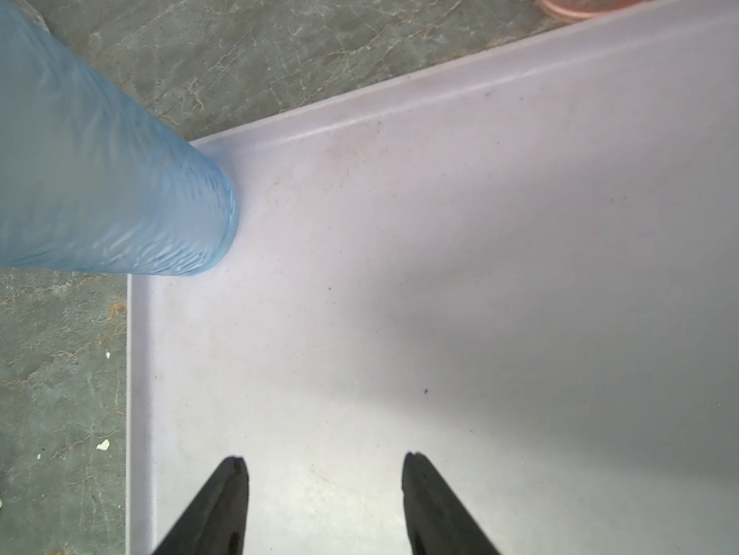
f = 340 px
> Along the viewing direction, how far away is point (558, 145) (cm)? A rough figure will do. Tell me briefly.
I'd say 15 cm.
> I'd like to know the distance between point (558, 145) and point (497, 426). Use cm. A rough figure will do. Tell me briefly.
My estimate is 11 cm.
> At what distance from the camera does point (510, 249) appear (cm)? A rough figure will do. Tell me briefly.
It's 15 cm away.
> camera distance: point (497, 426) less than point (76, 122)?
Nope
